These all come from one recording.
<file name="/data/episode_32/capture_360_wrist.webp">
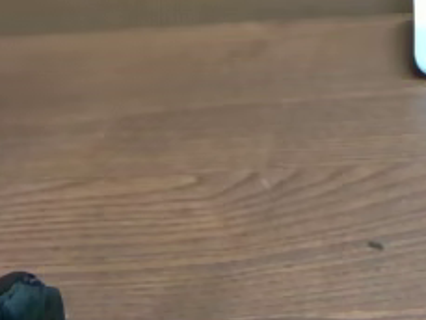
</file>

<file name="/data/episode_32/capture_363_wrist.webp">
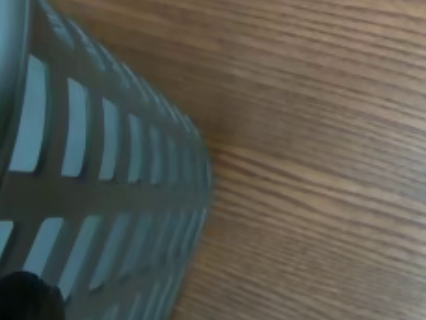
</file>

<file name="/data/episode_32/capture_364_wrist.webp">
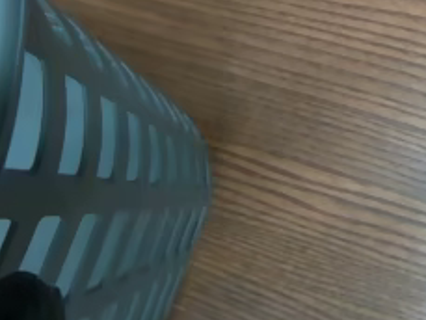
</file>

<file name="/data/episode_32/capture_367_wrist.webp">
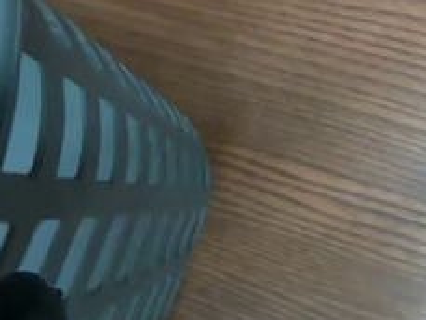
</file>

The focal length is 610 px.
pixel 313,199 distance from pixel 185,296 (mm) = 93
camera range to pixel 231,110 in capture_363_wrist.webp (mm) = 370
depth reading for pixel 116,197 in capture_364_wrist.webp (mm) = 203
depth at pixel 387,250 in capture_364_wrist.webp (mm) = 335
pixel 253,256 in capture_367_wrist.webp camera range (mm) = 358
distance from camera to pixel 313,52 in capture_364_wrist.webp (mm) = 356
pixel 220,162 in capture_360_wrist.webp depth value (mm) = 427
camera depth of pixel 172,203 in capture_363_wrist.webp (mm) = 275
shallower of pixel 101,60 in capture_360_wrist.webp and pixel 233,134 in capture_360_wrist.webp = pixel 233,134 in capture_360_wrist.webp
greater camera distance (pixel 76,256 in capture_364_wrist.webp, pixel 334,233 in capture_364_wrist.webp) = pixel 334,233 in capture_364_wrist.webp
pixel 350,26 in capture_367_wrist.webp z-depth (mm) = 351
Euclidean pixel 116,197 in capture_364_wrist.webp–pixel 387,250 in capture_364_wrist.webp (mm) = 187
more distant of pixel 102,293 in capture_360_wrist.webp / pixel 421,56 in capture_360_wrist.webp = pixel 421,56 in capture_360_wrist.webp
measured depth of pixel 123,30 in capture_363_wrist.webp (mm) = 396
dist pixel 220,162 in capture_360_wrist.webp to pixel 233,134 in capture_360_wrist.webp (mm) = 34
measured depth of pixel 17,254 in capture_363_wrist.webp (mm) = 146
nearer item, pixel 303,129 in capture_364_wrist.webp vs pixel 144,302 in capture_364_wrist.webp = pixel 144,302 in capture_364_wrist.webp
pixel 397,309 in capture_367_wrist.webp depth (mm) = 331
